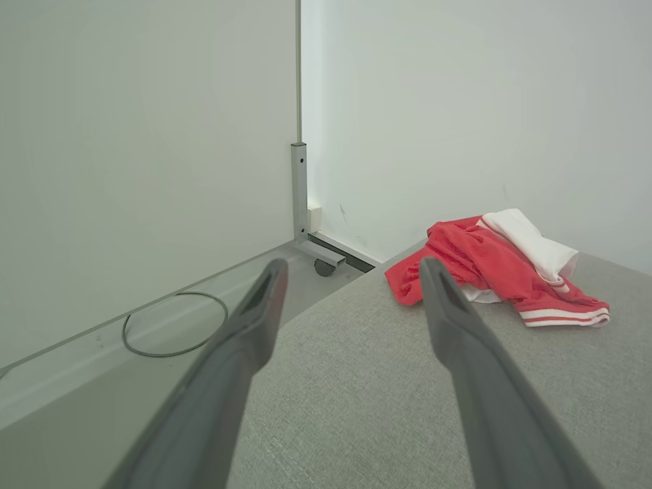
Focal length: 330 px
Of point (566,347) and point (623,236), the camera is closer to point (566,347).
The estimated depth of point (44,367) from the camera is 656 mm.
Along the camera's viewing axis, point (100,285) is 661 mm out.
Measured from the camera, point (66,363) is 685 mm away.
Ranking point (631,199) and point (215,267) by depth, the farther comes out as point (215,267).
